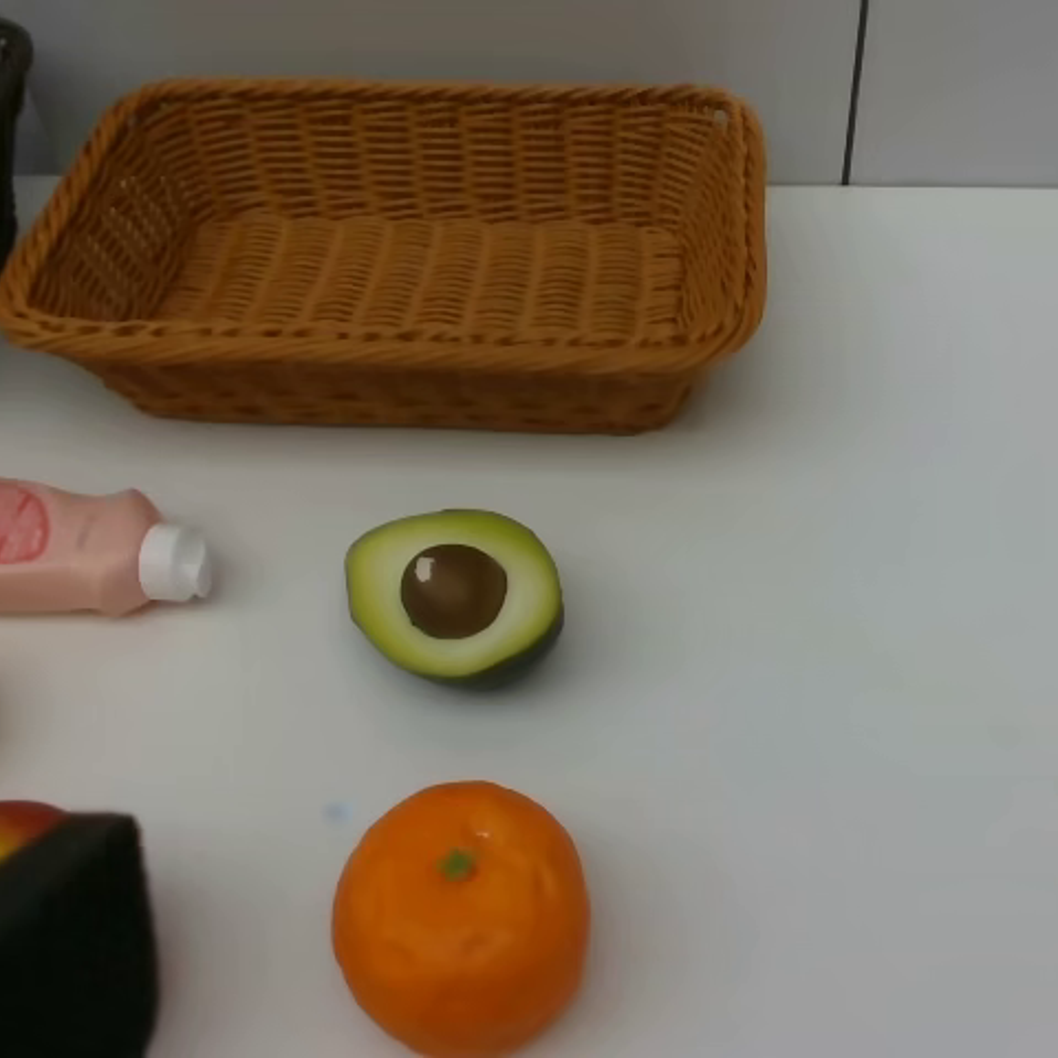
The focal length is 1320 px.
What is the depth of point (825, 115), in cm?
63.9
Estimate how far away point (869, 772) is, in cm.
43.6
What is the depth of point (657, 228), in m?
0.627
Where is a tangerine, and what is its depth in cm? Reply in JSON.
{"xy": [459, 915], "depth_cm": 35.0}
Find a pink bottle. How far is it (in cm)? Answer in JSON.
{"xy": [40, 545], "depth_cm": 47.5}
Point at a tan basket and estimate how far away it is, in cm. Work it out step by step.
Location: (371, 393)
Opposite edges: (19, 249), (766, 262)
Size in the image = sqrt((766 - 19)^2 + (262 - 249)^2) = 747 px
True size: about 29.4 cm
Distance = focal length * true size / size in the image = 1320 * 29.4 / 747 = 52.0 cm
